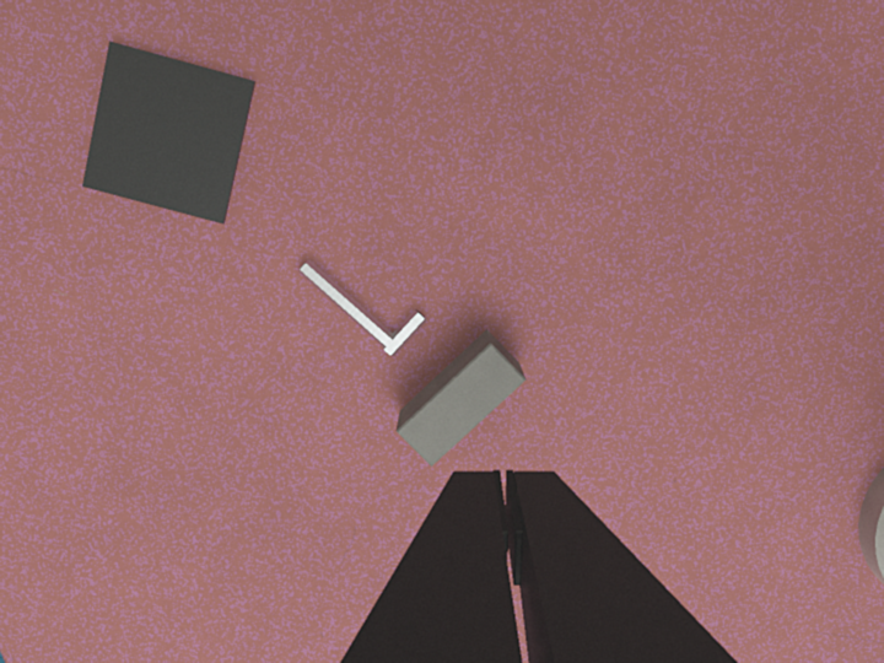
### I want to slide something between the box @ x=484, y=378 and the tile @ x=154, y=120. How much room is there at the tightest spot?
4.8 inches

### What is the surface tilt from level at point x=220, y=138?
0 deg

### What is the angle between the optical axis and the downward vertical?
10 deg

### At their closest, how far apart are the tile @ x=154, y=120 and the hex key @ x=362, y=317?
1.6 inches

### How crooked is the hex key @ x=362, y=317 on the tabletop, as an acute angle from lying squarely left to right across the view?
42 deg

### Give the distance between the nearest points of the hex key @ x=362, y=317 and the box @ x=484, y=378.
0.8 inches

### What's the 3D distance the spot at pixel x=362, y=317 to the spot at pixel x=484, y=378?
2.6 inches

